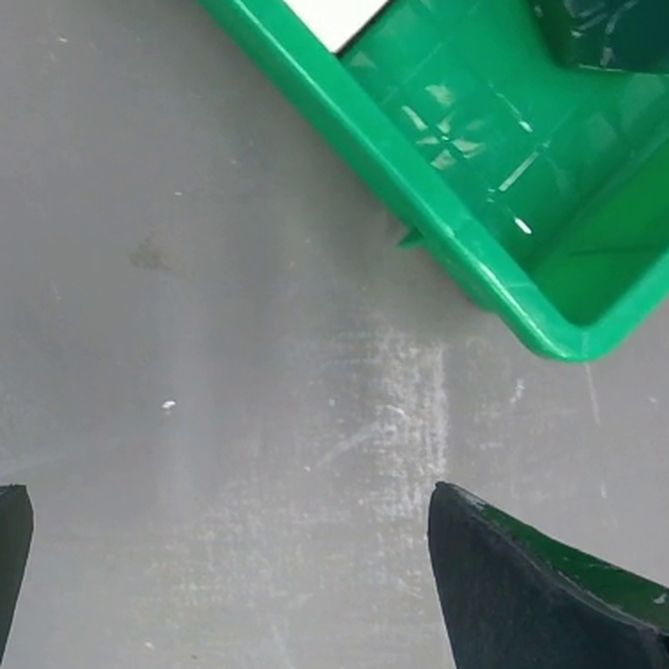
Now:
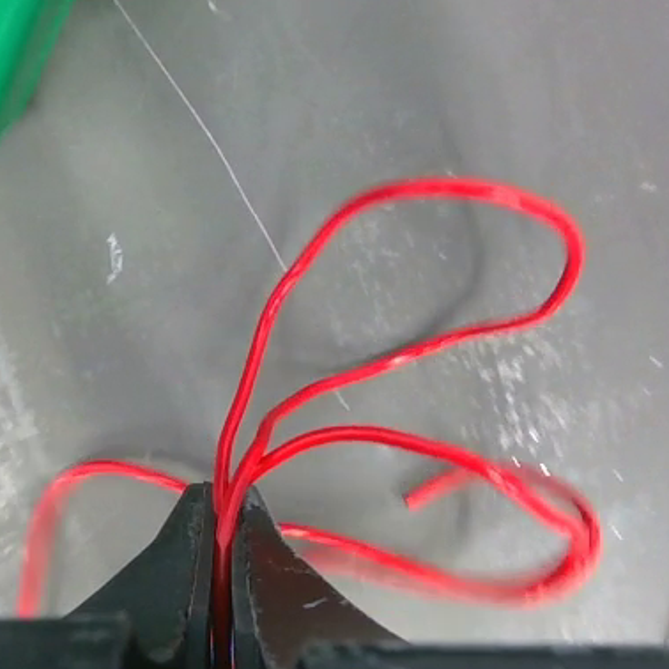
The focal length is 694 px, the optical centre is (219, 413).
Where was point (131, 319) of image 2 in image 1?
[515, 423]
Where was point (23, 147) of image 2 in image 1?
[494, 323]
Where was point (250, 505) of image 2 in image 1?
on the gripper
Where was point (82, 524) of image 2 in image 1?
hidden
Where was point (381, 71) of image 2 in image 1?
[668, 336]
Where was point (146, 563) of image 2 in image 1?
on the gripper
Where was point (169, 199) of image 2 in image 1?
[554, 368]
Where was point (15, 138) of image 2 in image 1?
[491, 317]
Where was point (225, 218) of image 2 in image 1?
[577, 385]
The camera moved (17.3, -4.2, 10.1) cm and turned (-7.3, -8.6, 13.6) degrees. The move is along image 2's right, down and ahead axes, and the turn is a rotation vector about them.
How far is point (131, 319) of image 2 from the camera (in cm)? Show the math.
Match in image 1: (515, 423)
Lens distortion: small
Without the rotation = (515, 423) rotated by (7.3, 8.6, -13.6) degrees = (634, 242)
Shift in x = 634 - 131 = 503 px
Pixels from centre = 634 - 219 = 415 px
Depth = (focal length * move right - pixels from centre * move ahead) / shift = (694 * 17.3 - 415 * 10.1) / 503 = (12006.2 - 4191.5) / 503 = 7814.7 / 503 = 15.5 cm
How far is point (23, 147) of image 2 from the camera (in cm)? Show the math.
Match in image 1: (494, 323)
Lens distortion: small
Without the rotation = (494, 323) rotated by (7.3, 8.6, -13.6) degrees = (590, 138)
Shift in x = 590 - 23 = 567 px
Pixels from centre = 590 - 219 = 371 px
Depth = (focal length * move right - pixels from centre * move ahead) / shift = (694 * 17.3 - 371 * 10.1) / 567 = (12006.2 - 3747.1) / 567 = 8259.1 / 567 = 14.6 cm
